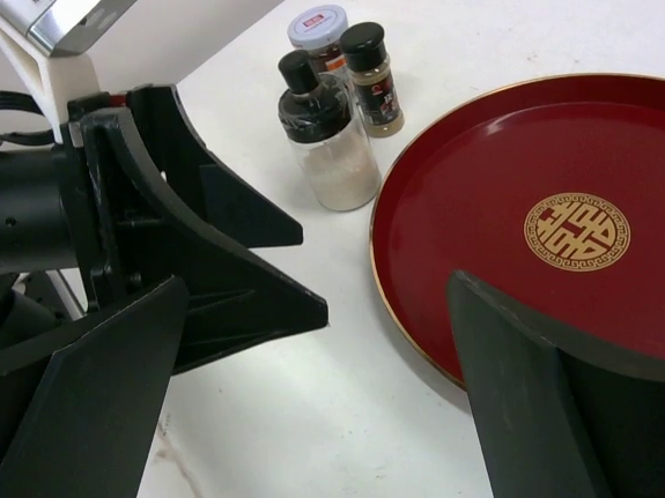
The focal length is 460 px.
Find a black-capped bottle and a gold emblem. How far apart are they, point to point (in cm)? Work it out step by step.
Black-capped bottle: pixel (324, 131), depth ≈ 34.6 cm
Gold emblem: pixel (574, 231), depth ≈ 33.4 cm
Offset in the image plane ≈ 20.0 cm
Depth offset = 34.6 − 33.4 = 1.2 cm
Total distance = √(offset in the image plane² + depth offset²) = √(20.0² + 1.2²) = 20.0 cm
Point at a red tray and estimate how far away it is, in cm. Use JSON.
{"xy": [553, 188], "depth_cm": 36.1}
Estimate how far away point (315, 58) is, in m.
0.449
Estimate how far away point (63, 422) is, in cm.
8.1
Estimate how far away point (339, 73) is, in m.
0.463
